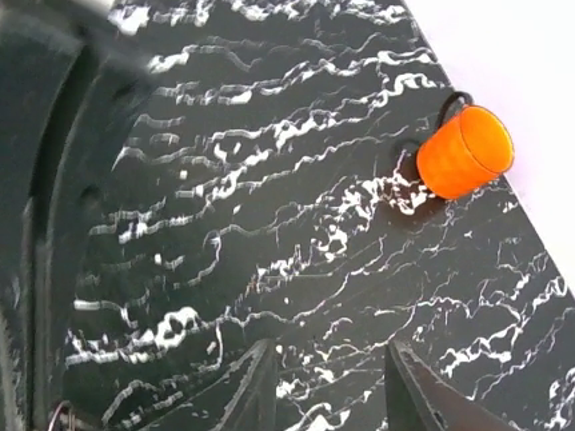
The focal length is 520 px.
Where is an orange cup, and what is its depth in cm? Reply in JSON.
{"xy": [468, 152], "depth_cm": 58.5}
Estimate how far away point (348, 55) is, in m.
0.659
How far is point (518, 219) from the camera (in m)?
0.731
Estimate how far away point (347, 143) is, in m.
0.612
